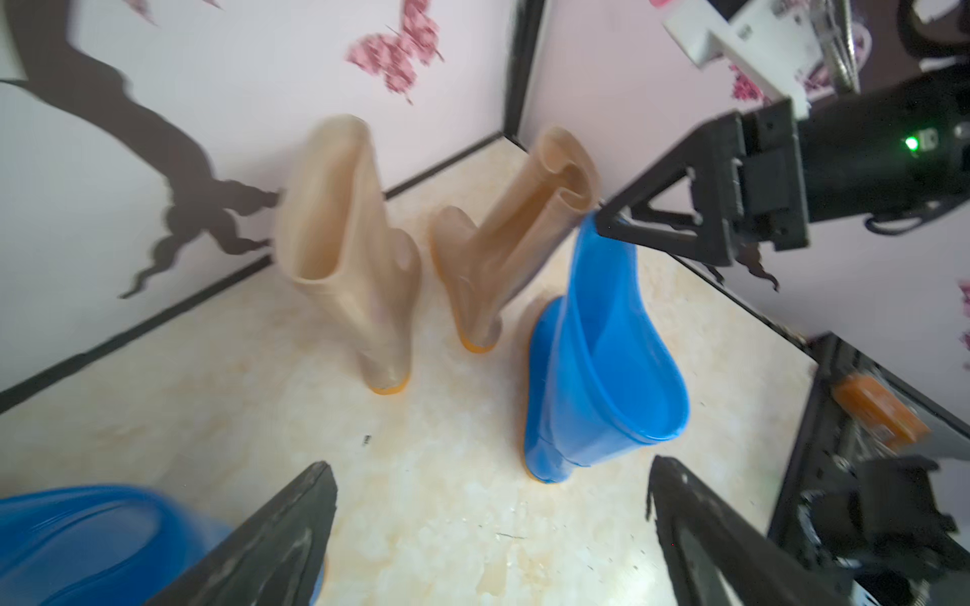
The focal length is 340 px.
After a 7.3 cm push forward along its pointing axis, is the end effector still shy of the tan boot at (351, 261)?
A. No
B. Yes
B. Yes

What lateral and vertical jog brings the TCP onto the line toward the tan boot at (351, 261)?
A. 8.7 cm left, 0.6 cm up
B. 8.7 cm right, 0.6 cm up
A. 8.7 cm left, 0.6 cm up

